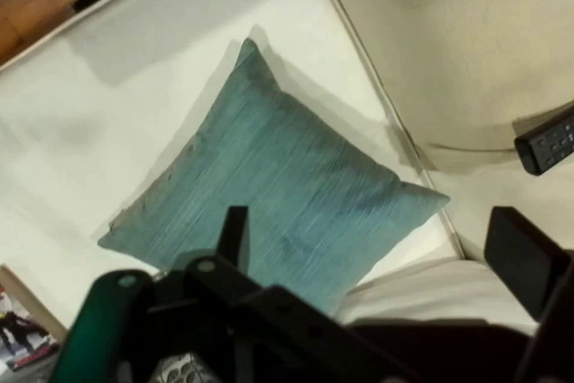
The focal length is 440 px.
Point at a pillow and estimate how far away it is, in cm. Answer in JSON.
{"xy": [264, 159], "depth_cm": 58.0}
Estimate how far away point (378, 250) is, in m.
0.623
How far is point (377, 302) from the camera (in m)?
0.805
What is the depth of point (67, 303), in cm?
76.3
